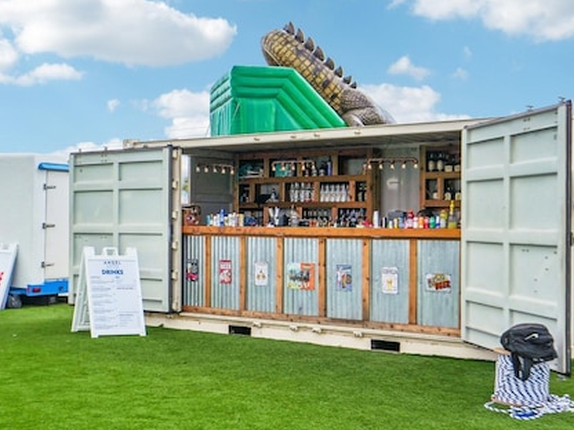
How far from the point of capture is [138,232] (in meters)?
10.4

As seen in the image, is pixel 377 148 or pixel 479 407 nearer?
pixel 479 407

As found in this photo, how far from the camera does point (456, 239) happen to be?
8480mm

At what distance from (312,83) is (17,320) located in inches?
530

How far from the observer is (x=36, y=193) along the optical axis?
12.8 m

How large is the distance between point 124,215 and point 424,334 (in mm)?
4668

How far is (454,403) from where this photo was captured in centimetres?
617

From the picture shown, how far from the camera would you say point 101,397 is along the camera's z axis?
6.18m

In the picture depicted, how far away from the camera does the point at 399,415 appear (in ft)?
18.7

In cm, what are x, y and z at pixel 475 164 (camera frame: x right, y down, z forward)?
(210, -56, 824)

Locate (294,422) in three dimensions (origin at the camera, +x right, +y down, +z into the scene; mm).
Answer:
(57, 1560, 5439)

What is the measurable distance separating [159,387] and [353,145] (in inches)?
211

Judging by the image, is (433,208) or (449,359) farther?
(433,208)

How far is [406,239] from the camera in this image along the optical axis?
8.81 meters

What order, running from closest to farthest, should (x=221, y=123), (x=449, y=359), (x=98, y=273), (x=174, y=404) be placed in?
(x=174, y=404), (x=449, y=359), (x=98, y=273), (x=221, y=123)

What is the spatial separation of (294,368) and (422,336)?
5.93 feet

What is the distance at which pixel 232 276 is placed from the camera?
10093mm

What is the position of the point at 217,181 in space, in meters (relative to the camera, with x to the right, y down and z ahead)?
(-1.11, -0.54, 11.61)

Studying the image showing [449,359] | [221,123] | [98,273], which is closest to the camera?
[449,359]

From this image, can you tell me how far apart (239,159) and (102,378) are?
5572mm

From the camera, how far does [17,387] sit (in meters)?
6.54

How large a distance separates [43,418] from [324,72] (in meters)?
18.3

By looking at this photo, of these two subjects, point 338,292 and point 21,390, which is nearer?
point 21,390
